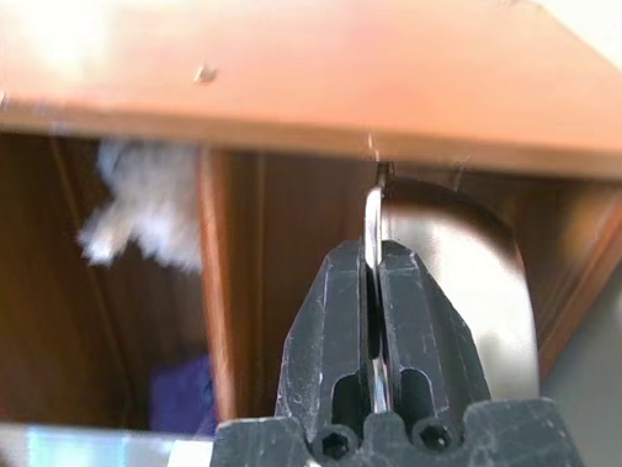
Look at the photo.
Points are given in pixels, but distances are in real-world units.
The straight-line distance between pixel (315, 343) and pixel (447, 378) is 2.1 cm.
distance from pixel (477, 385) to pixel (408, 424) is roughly 1.2 cm
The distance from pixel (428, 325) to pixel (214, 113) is 13.6 cm.
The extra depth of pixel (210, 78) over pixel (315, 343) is 13.5 cm.
